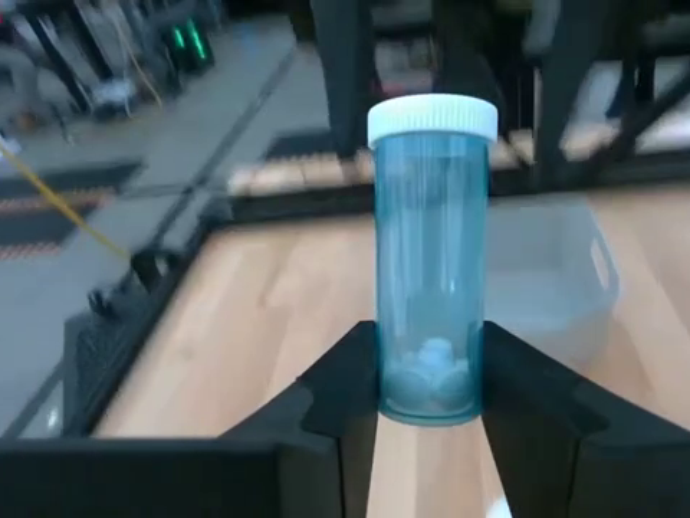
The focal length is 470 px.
1. What's the z-distance of the blue-tinted medicine bottle at pixel column 429, row 259 from the camera, in inches? Tell me briefly.
Roughly 3.6 inches.
2. what's the real distance pixel column 536, row 389 to the blue-tinted medicine bottle at pixel column 429, row 259
Use inches. Tell me briefly.
Roughly 1.3 inches in a straight line.
3. Pixel column 417, row 141: less than 4.5 inches from camera? Write 1 for yes and 0 for no.
1
4. Find the depth of pixel column 222, row 69. Use inches. Tell me briefly.
Roughly 185.8 inches.
5. So how far away from us is pixel column 243, row 150 in this picture, in inches? Answer in a sentence.
That's 122.3 inches.
6. Given pixel column 536, row 389 and pixel column 166, row 202, return the one farther from the camera. Answer in a sentence.
My answer is pixel column 166, row 202.
7. Give me the depth of pixel column 161, row 370. Use inches. Tell me briefly.
About 19.2 inches from the camera.
